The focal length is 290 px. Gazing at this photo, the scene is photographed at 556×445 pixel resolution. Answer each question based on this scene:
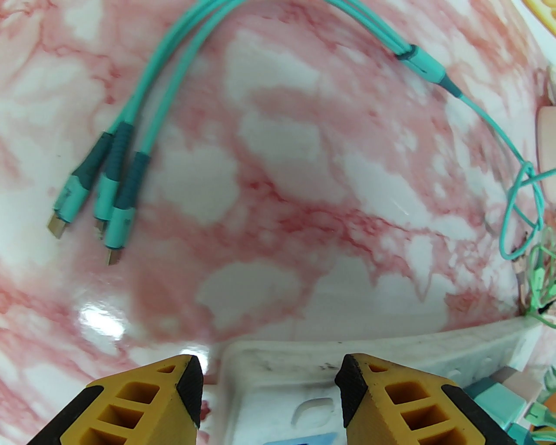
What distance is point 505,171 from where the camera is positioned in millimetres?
150

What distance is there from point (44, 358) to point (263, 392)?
0.097 metres

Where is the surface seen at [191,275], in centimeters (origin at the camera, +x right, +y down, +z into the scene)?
(-2.8, 1.8, 10.1)

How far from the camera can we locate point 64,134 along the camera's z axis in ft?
0.263

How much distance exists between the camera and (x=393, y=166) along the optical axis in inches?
4.67

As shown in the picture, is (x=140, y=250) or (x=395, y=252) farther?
(x=395, y=252)

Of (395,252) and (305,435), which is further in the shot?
(395,252)

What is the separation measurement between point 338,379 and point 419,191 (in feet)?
0.298

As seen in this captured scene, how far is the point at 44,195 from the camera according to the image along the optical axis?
0.081m

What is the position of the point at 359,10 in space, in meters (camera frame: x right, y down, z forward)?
(0.040, -0.093, 0.097)

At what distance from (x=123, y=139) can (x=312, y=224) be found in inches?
2.94

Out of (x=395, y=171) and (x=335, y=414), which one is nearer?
(x=335, y=414)

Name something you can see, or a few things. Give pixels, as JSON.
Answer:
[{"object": "three-headed teal cable", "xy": [113, 191]}]

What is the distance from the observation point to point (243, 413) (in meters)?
0.080

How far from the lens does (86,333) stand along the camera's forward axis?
0.301 feet

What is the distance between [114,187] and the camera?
8.3 centimetres

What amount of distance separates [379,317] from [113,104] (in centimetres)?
14.4

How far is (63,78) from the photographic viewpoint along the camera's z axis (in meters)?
0.076
